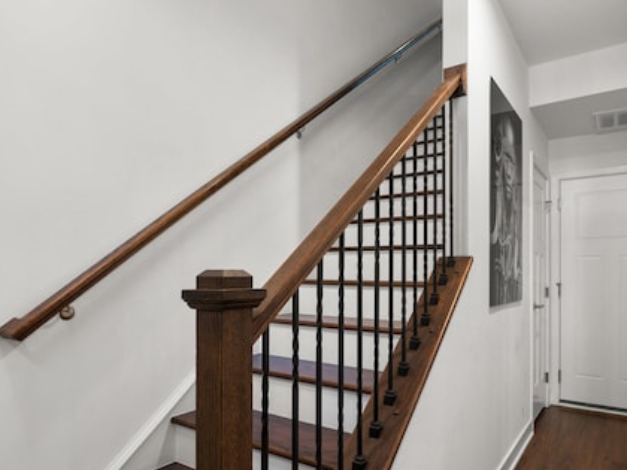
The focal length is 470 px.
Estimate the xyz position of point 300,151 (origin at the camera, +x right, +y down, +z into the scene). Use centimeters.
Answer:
(-7, -47, 269)

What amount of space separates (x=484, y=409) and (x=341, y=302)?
1386 mm

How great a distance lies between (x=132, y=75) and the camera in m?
1.89

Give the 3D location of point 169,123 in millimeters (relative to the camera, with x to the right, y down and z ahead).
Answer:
(-593, -460, 2010)

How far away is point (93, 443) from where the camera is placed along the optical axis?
171cm

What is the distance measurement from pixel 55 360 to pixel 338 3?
2.49 meters

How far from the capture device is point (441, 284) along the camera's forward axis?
6.22ft

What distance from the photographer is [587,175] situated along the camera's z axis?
12.6 feet

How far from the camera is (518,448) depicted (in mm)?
2774

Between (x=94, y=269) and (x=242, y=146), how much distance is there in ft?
3.14

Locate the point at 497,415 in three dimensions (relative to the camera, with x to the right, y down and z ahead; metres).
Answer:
(0.97, 0.95, 2.37)

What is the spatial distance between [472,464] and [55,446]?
5.41 feet

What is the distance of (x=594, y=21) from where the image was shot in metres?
2.74

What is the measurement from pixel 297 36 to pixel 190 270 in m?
1.46

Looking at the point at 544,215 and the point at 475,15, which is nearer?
the point at 475,15

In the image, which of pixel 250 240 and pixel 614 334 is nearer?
pixel 250 240

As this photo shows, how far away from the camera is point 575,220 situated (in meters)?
3.89

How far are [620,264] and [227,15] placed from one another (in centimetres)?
346

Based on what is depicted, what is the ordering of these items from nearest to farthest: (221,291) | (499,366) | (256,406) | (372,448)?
(221,291) → (372,448) → (256,406) → (499,366)

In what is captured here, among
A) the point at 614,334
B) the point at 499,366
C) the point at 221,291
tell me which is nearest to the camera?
the point at 221,291

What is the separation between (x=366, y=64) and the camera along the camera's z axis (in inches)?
125

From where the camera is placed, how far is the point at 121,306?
72.0 inches

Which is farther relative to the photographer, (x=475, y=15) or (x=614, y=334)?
(x=614, y=334)
